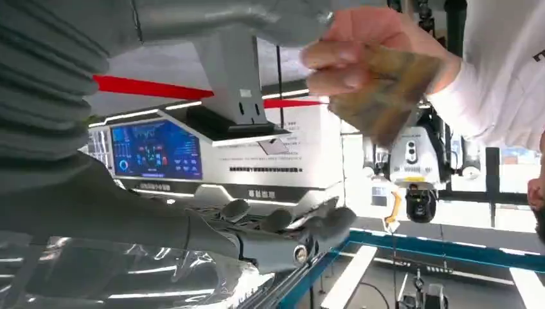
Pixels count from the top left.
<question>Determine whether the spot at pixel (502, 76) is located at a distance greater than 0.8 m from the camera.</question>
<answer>nope</answer>
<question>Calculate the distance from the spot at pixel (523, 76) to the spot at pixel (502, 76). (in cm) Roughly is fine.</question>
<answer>4 cm</answer>
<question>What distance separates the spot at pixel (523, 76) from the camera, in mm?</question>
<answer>576 mm</answer>
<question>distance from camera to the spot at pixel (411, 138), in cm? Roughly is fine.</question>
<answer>164 cm</answer>
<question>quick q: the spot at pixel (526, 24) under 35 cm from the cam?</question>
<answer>nope</answer>
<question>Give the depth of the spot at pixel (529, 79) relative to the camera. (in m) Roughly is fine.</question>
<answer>0.57 m</answer>
